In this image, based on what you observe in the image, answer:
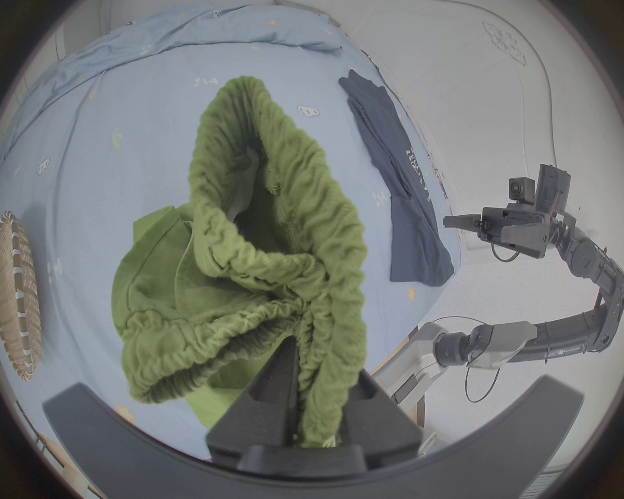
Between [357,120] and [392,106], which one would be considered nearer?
[357,120]

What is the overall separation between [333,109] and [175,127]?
344 mm

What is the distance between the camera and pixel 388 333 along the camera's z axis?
32.3 cm

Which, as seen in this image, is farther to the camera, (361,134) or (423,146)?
(423,146)

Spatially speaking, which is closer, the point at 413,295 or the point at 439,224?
the point at 413,295

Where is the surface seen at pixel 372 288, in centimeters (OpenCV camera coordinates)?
(11.8, 7.5, 31.5)

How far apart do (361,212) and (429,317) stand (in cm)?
40.0

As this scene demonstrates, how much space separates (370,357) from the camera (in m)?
0.296

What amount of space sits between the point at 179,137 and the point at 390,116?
0.583 metres

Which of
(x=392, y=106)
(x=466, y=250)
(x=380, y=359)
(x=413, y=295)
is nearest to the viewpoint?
(x=380, y=359)

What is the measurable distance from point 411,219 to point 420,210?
0.044 meters

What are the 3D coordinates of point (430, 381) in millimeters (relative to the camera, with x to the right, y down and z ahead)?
(301, 336, 304)

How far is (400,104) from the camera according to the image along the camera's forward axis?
51.5 cm

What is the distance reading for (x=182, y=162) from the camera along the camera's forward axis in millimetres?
195

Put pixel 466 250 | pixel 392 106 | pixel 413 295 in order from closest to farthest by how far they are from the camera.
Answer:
pixel 413 295 < pixel 392 106 < pixel 466 250

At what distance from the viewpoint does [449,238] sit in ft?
1.627

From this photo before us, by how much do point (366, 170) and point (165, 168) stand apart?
382 mm

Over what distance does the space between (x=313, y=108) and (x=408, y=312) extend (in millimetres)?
524

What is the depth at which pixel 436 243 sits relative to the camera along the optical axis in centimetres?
38.6

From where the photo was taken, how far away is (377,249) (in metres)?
0.332

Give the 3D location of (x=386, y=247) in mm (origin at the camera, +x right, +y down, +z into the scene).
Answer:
(160, -5, 345)

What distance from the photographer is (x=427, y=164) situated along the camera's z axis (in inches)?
20.35

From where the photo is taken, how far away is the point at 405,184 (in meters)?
0.386
